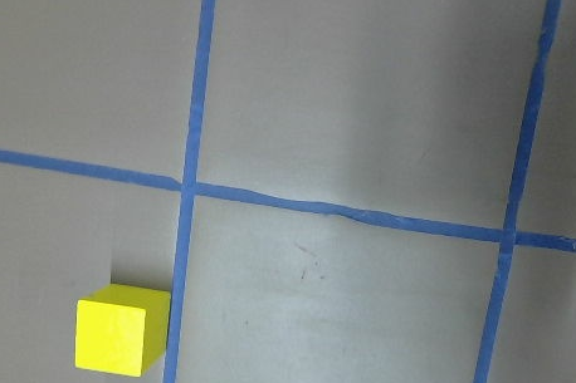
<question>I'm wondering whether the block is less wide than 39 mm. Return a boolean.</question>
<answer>False</answer>
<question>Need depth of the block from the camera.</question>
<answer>About 409 mm.</answer>
